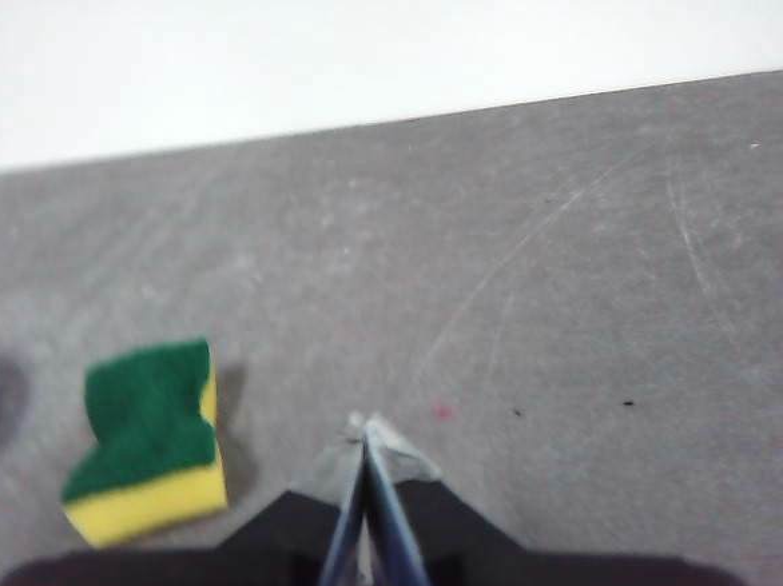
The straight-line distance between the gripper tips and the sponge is 16.1 centimetres.
